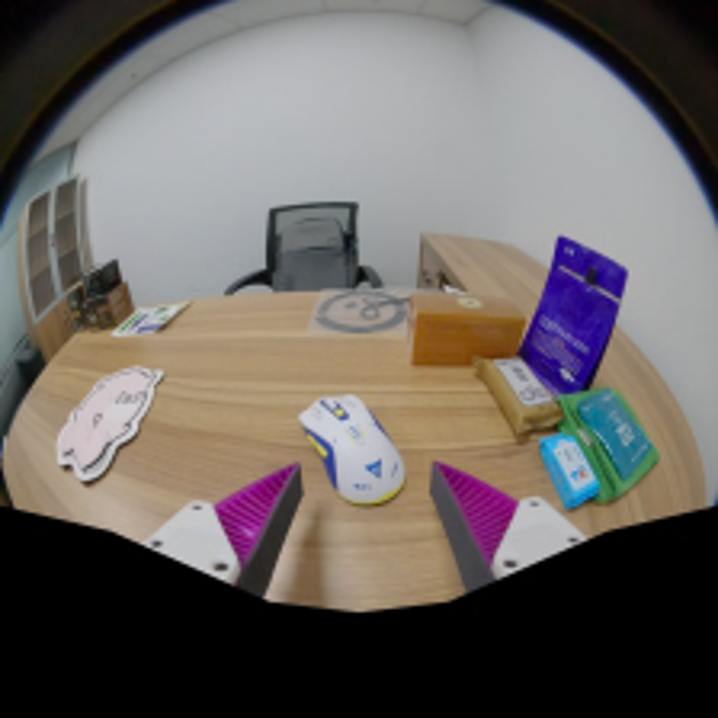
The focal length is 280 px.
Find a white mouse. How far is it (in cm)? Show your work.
Position in the image: (360, 459)
Opposite edges: (325, 466), (383, 431)
Size in pixels = √((383 - 325)² + (466 - 431)²) = 68 px
True size ≈ 5.7 cm
Depth = focal length × true size / size in pixels = 280 × 5.7 / 68 = 23.5 cm
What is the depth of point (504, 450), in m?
0.24
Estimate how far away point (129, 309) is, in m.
0.56
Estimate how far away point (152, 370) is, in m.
0.36
